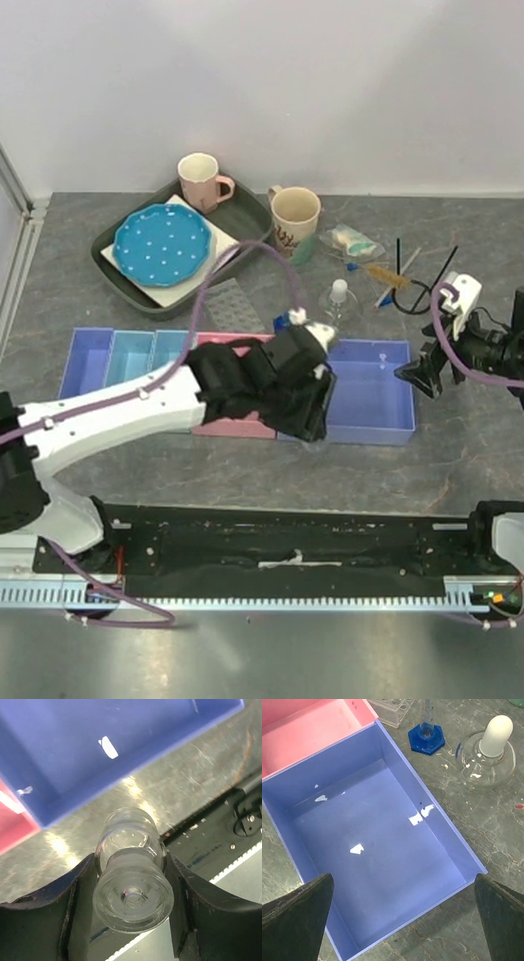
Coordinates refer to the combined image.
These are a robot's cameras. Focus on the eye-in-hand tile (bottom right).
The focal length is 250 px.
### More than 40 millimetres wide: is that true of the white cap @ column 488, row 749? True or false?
false

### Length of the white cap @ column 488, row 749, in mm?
47 millimetres

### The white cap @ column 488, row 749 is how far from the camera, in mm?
290 millimetres

